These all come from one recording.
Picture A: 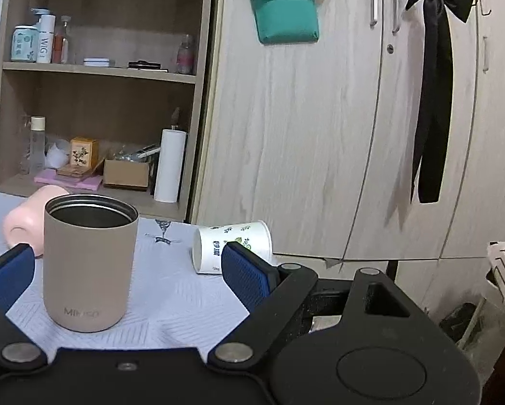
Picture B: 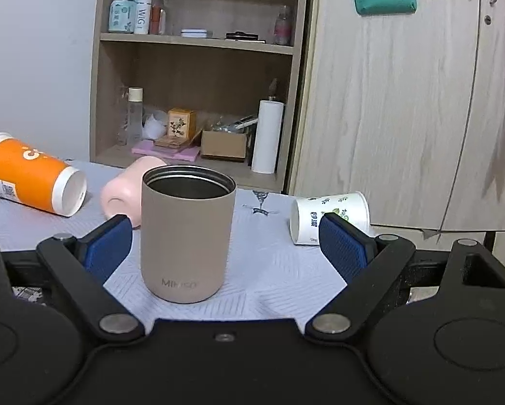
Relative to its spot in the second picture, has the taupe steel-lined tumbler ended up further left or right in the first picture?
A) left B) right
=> A)
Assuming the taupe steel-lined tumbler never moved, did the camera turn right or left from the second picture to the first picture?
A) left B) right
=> B)
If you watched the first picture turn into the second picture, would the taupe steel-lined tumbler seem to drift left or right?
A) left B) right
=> B)
